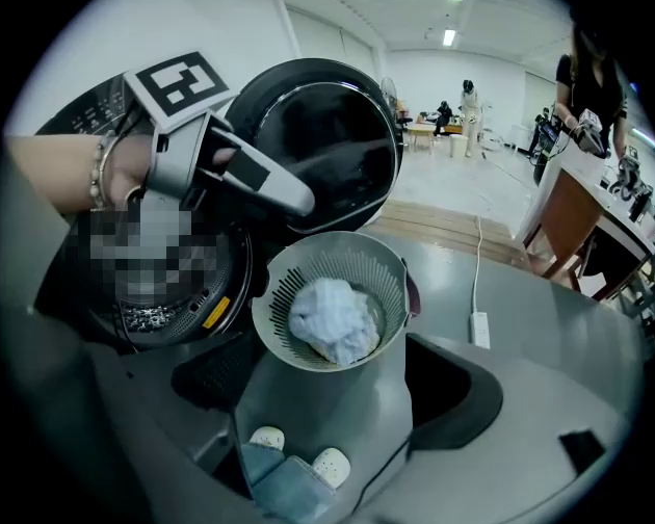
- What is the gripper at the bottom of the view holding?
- It isn't holding anything; its black-tipped jaws are open and empty.
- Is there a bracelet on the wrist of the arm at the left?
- Yes, there is a beaded bracelet on that wrist.
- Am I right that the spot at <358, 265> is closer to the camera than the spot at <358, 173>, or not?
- no
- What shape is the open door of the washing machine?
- Round
